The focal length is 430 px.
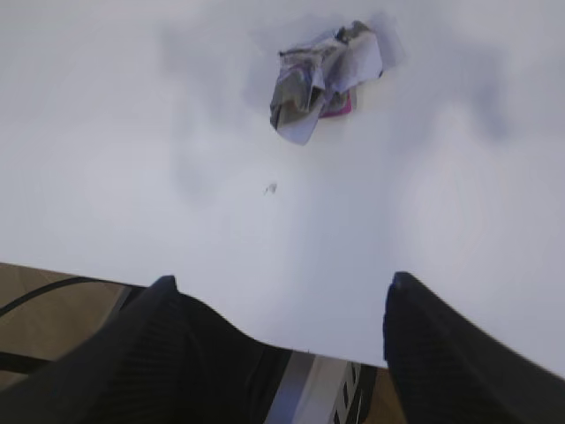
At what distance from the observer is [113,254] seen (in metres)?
0.274

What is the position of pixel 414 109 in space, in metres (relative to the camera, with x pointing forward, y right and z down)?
(0.204, 0.061, -0.041)

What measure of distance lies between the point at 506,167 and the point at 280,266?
12.6 centimetres

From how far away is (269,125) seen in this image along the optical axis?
22.4 cm

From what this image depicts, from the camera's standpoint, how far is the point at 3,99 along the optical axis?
0.862 feet

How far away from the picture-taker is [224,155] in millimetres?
236

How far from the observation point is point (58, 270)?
29.0 cm

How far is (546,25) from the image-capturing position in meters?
0.182

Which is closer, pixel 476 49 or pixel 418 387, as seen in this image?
pixel 418 387

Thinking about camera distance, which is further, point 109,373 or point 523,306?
point 523,306

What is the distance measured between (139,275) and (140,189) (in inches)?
2.24

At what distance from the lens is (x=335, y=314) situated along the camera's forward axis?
245 mm

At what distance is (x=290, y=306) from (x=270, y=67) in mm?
133

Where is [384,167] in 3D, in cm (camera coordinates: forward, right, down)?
(21.5, 5.0, -1.4)

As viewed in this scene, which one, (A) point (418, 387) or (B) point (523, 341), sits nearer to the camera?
(A) point (418, 387)

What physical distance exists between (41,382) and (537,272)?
0.213 m

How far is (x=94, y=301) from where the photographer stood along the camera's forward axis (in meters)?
1.291

